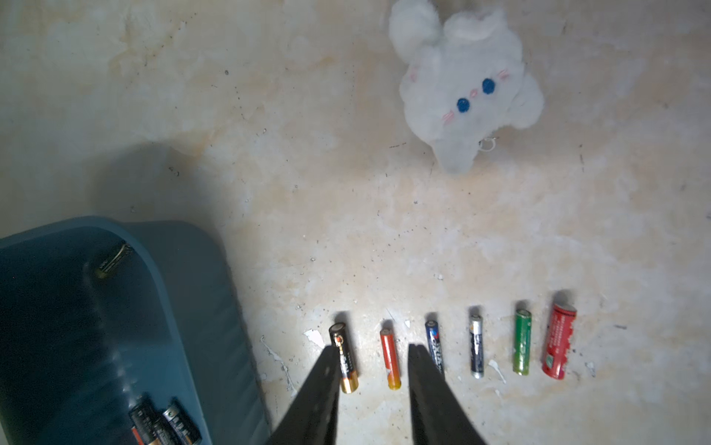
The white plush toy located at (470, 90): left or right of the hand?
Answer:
Right.
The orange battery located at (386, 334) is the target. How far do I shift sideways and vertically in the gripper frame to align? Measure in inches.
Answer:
Right by 0.5 inches, down by 2.8 inches.
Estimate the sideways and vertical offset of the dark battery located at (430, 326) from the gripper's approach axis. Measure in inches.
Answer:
Right by 1.8 inches, down by 2.4 inches.
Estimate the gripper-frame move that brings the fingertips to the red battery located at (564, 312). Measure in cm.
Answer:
Right by 13.0 centimeters, down by 3.9 centimeters, forward by 6.2 centimeters.
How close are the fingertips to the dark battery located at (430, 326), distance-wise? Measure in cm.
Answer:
Approx. 10.4 centimeters.
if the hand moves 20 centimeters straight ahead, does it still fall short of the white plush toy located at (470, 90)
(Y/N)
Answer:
N.
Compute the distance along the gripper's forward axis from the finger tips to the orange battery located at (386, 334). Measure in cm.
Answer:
Approx. 7.2 centimeters.
